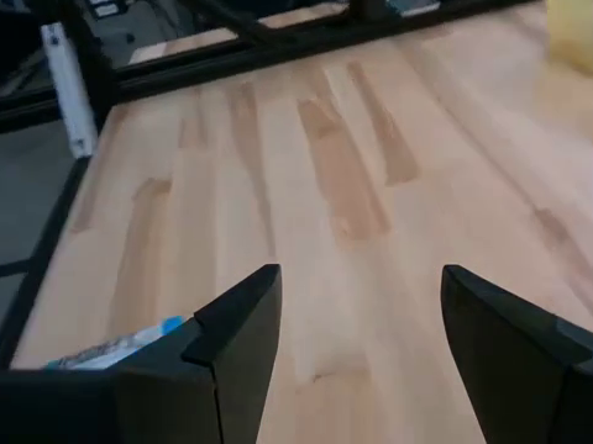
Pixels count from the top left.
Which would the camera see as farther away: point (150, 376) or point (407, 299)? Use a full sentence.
Measured from the camera, the farther of point (150, 376) and point (407, 299) is point (407, 299).
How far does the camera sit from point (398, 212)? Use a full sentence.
In camera coordinates, point (398, 212) has a depth of 30.1 centimeters.
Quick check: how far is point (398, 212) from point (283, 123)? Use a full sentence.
In the real scene, point (398, 212) and point (283, 123) are separated by 18.1 centimeters, point to point.
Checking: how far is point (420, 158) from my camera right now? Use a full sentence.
Point (420, 158) is at a depth of 33.9 centimeters.
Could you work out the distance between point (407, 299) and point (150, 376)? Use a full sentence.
The distance separating point (407, 299) and point (150, 376) is roughly 22.4 centimeters.
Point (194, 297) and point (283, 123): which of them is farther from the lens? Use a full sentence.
Out of point (194, 297) and point (283, 123), the one further from the camera is point (283, 123).
